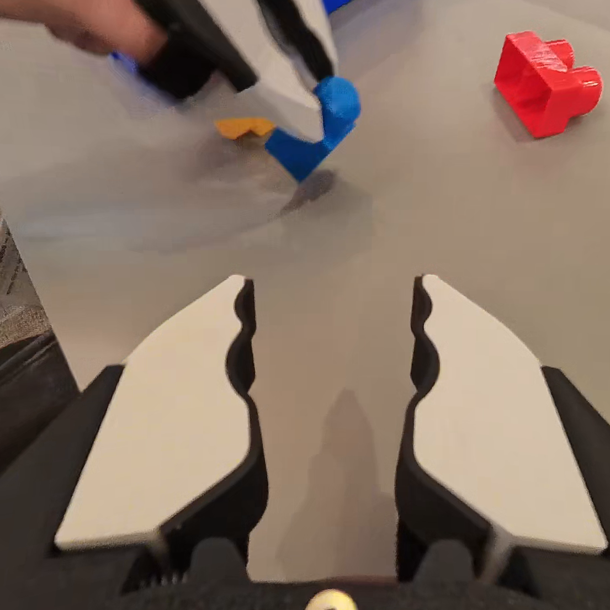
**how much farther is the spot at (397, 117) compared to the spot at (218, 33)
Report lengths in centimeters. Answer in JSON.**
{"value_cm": 12.7}

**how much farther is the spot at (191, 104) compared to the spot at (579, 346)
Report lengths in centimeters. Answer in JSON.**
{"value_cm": 17.3}

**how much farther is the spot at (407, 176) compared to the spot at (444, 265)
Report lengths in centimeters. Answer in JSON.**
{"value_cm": 4.0}

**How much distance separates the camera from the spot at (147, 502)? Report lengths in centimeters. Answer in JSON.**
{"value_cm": 6.7}

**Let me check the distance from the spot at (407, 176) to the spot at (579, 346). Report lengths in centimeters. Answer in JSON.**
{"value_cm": 14.3}

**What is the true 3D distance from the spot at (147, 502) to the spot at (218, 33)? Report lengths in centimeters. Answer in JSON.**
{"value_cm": 17.8}

